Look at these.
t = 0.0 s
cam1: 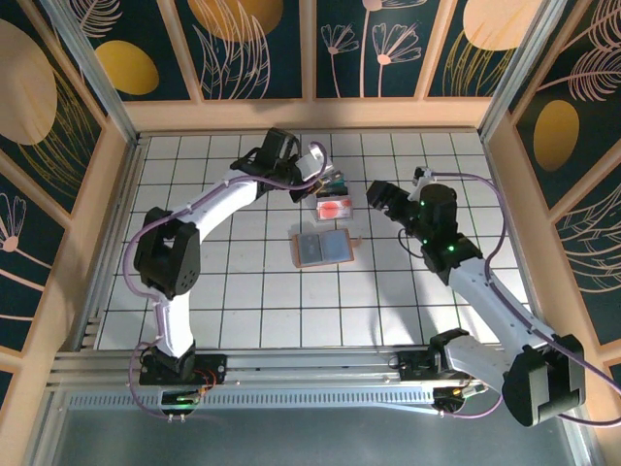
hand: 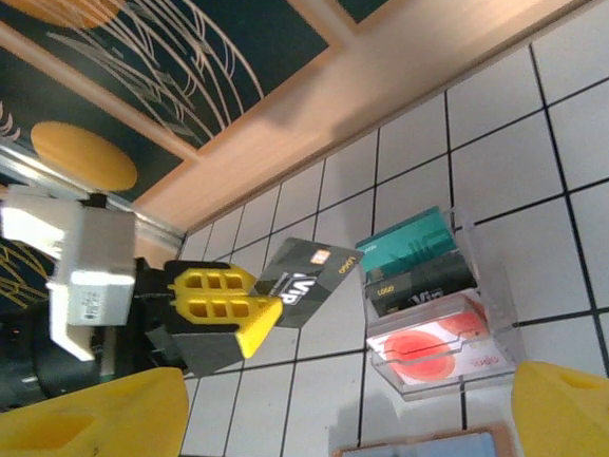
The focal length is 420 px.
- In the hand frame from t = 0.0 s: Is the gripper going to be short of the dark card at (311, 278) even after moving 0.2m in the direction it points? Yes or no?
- no
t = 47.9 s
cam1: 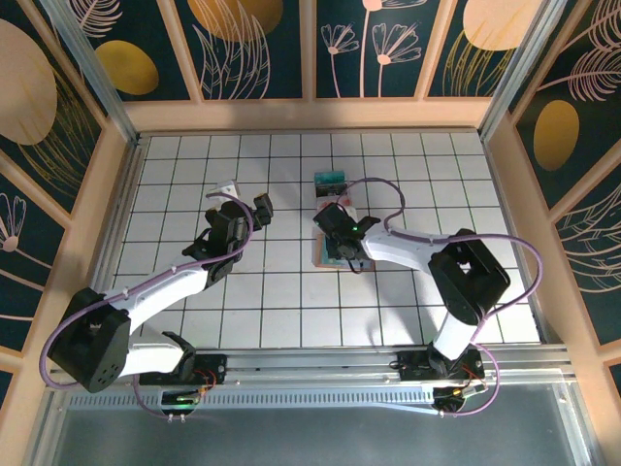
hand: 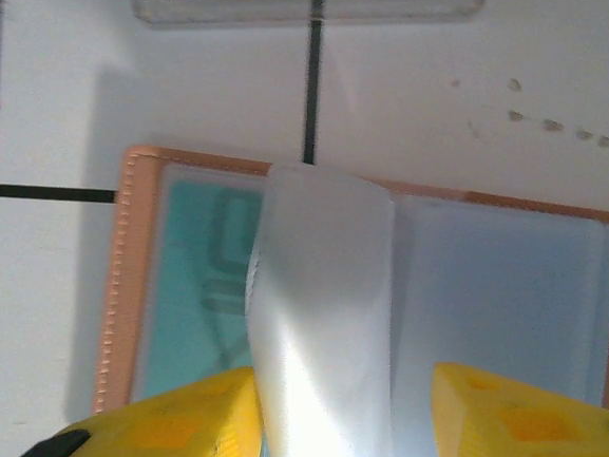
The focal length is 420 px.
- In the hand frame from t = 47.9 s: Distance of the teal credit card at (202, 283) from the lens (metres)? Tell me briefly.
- 0.120m from the camera.
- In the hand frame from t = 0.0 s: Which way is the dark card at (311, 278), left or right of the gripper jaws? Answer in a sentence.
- I'm going with left.
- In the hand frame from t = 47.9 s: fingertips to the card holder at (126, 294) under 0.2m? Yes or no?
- yes
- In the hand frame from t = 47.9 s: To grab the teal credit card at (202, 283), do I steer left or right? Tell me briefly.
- Left, judging by the image.
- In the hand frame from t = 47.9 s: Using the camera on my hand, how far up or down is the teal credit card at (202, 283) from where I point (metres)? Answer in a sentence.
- Offset is 0.006m up.
